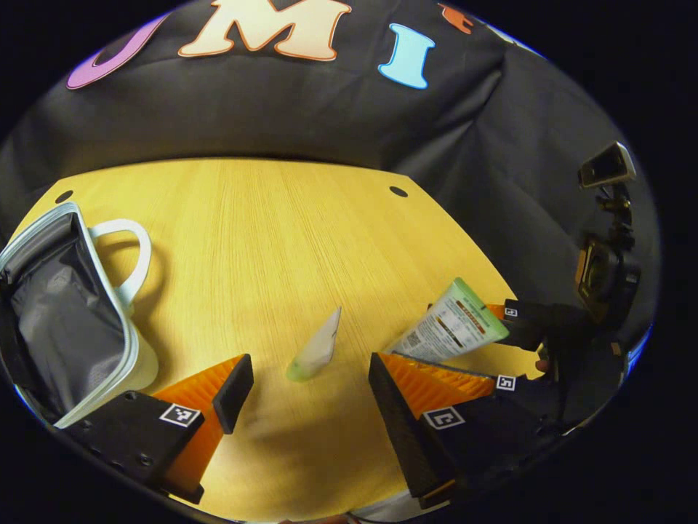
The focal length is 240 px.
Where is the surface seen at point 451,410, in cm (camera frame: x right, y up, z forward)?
(4.2, -6.3, 6.5)

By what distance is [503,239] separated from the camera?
2.321 ft

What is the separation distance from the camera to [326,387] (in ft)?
0.652

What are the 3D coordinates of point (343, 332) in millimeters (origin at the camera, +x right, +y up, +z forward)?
(-5, -89, 250)

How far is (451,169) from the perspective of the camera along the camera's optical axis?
2.089 ft

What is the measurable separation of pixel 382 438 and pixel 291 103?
66.8 cm

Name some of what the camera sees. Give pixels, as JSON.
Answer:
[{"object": "bigger green-and-white tube", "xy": [453, 323]}, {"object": "small white tube", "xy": [316, 347]}, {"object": "suitcase", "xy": [68, 321]}]

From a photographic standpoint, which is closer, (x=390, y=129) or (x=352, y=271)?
(x=352, y=271)

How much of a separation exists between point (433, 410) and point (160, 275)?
294 millimetres

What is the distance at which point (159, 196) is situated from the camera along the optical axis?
0.976 feet

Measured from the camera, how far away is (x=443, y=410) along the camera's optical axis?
6.6cm

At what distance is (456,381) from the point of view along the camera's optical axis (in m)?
0.099

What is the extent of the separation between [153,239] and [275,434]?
12.36 inches

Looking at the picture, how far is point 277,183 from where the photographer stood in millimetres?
432

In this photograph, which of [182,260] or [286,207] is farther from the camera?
[286,207]

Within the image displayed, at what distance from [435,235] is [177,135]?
64.0 cm

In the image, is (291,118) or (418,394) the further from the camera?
(291,118)

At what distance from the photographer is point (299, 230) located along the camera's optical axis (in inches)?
13.72
